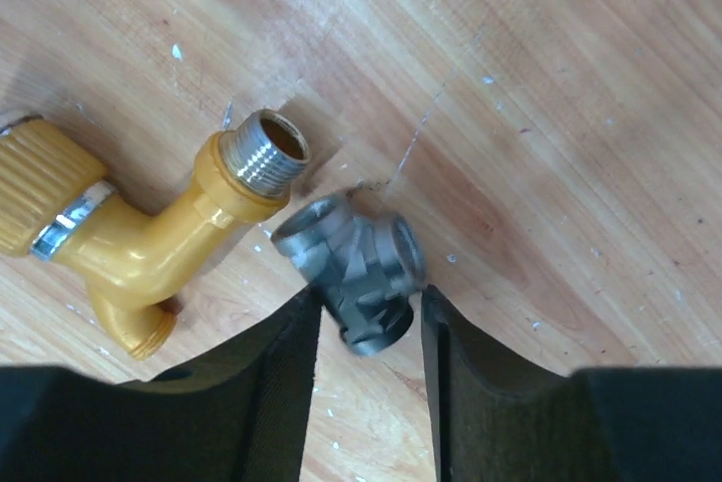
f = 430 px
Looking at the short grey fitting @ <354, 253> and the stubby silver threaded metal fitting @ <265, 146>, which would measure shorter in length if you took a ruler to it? The stubby silver threaded metal fitting
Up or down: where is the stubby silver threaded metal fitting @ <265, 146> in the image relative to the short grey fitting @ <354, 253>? Up
